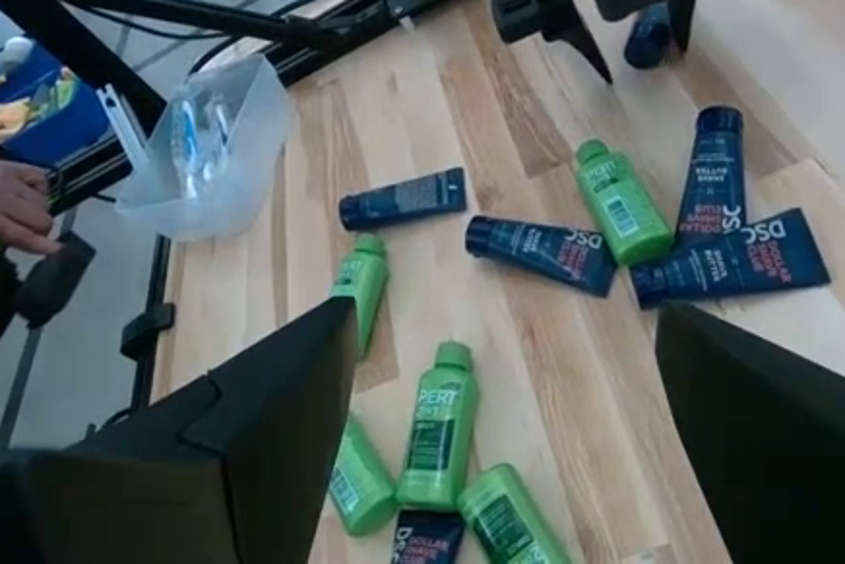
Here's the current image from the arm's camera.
Is the green bottle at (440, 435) narrower than 6 cm or not? (Y/N)
Y

Keeping the dark navy tube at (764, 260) where it is, which way must the green bottle be moved to reach it, right or left?
right

The green bottle stays where it is. Does the dark navy tube need to move up or down in the image to get there?
down

